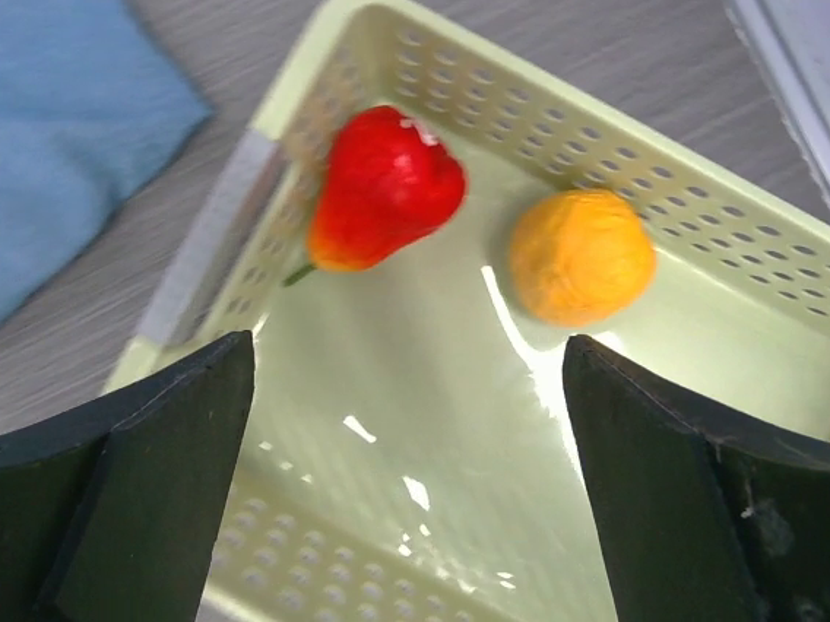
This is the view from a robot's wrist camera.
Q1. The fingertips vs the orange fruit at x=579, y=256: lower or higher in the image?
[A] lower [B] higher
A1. [A]

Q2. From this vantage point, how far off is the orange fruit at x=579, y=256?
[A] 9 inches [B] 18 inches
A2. [A]

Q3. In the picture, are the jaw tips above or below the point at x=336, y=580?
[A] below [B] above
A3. [B]

